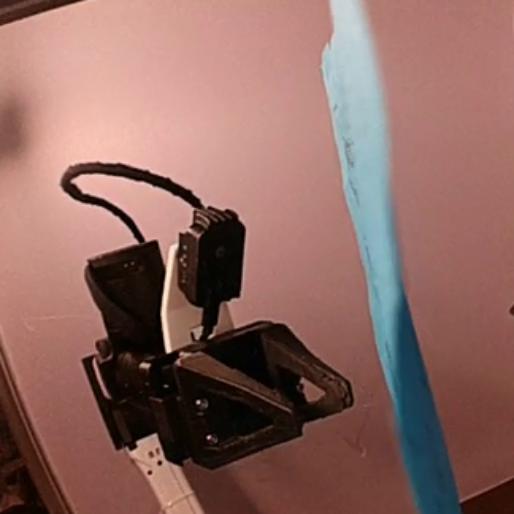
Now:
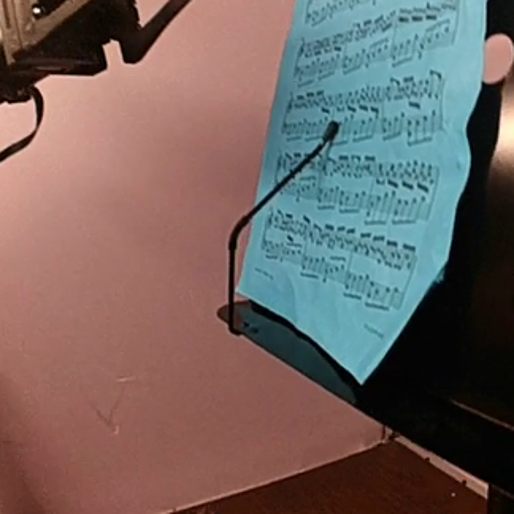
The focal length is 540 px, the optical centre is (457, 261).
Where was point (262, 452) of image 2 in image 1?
[499, 453]
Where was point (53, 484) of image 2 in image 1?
[305, 511]
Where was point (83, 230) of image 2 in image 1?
[312, 276]
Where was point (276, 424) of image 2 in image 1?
[510, 424]
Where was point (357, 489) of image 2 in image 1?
out of view
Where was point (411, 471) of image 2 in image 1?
out of view
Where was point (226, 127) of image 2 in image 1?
[425, 161]
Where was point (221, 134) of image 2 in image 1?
[422, 167]
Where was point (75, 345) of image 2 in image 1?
hidden
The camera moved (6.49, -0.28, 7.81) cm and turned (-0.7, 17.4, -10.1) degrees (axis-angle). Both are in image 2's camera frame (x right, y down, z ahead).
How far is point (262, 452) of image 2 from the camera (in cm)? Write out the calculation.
Same point in image 1: (499, 453)
Lens distortion: too large to triangulate
Estimated depth ≈ 85.2 cm
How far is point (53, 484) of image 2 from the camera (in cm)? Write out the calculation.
Same point in image 1: (305, 511)
Lens distortion: too large to triangulate
Estimated depth ≈ 60.1 cm
